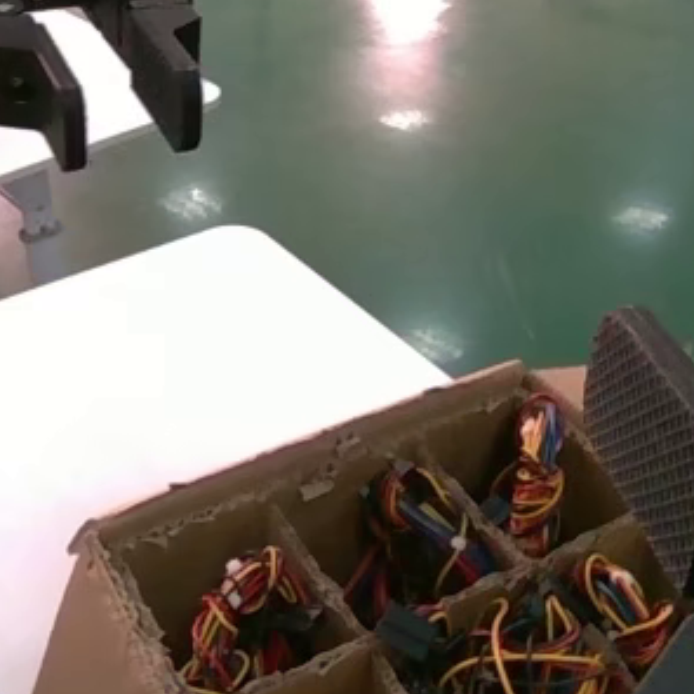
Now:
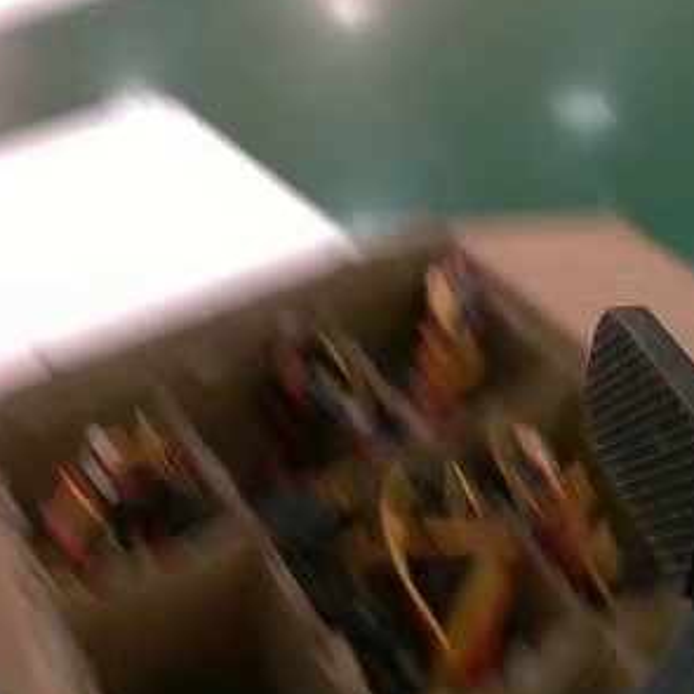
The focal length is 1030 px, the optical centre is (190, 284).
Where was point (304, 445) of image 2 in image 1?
[410, 575]
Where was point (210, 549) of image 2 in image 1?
[324, 656]
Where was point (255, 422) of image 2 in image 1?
[363, 549]
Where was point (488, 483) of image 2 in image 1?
[578, 606]
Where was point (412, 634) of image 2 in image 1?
out of view
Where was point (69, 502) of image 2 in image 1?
[211, 623]
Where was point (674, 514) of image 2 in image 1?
on the gripper
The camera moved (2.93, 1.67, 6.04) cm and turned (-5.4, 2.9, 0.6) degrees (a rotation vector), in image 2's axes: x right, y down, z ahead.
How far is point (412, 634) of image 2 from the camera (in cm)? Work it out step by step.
Match in image 1: out of view, so can't triangulate
Depth by eye ~ 35.6 cm
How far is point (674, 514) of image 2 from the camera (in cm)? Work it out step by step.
Match in image 1: it moves with the camera, so can't triangulate
Depth by eye ~ 12.0 cm
